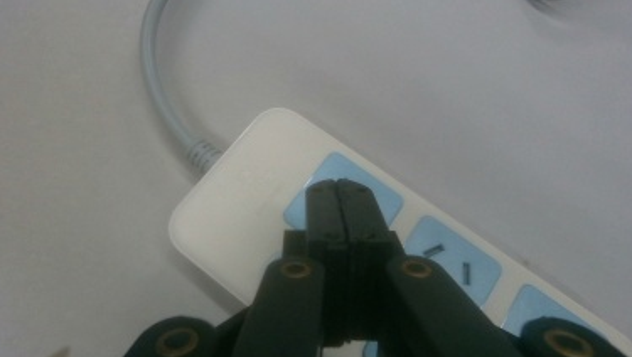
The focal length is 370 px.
From the lens, the spot at pixel <53, 228> is about 15.5 centimetres away.
From the lens, the spot at pixel <460, 53> is about 20.3 centimetres away.
From the lens, the spot at pixel <179, 300> is about 15.0 centimetres away.
From the lens, the spot at pixel <580, 263> is about 17.1 centimetres away.
From the lens, the spot at pixel <66, 268> is about 15.0 centimetres away.
From the lens, the spot at pixel <310, 280> is about 6.8 centimetres away.
Along the camera's viewing axis, the spot at pixel <570, 157> is 18.8 centimetres out.
The estimated distance from the spot at pixel <179, 300> to the spot at pixel <580, 263> is 18.0 centimetres.
